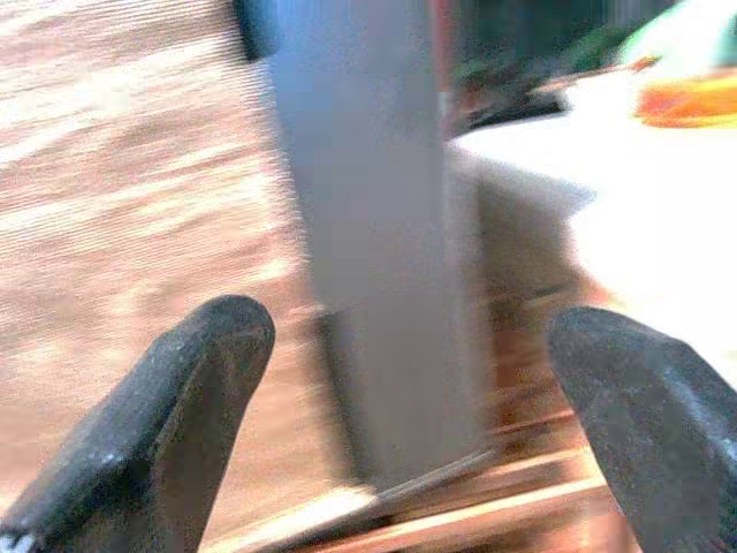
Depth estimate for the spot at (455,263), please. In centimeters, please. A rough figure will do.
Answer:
Around 27 cm.
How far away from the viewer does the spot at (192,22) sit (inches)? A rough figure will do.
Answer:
It's about 7 in away.
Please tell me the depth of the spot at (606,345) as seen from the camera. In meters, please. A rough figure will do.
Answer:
Around 0.08 m.
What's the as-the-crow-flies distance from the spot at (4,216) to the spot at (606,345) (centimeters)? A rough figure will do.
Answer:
Around 22 cm, point to point.
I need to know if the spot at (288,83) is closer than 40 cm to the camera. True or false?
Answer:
true
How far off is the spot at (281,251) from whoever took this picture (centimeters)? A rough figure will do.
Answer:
22 cm from the camera.
